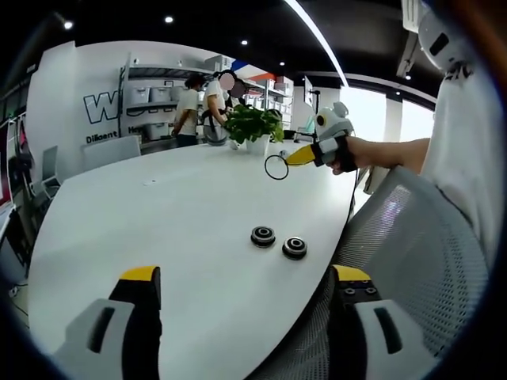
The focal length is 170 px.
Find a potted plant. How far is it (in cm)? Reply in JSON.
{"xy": [249, 124], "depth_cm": 90.1}
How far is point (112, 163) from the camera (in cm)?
87.4
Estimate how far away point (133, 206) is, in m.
0.376
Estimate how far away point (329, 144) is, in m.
0.255
